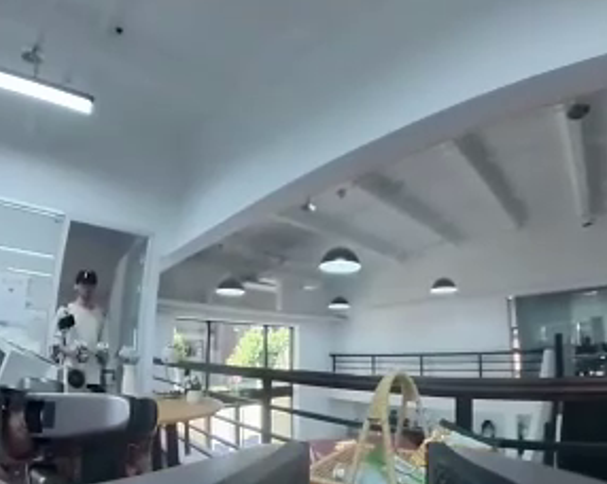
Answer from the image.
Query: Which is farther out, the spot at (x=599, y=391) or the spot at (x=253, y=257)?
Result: the spot at (x=253, y=257)
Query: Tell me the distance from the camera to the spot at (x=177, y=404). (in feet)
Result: 6.2 feet
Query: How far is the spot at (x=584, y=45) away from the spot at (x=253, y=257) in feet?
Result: 22.8 feet
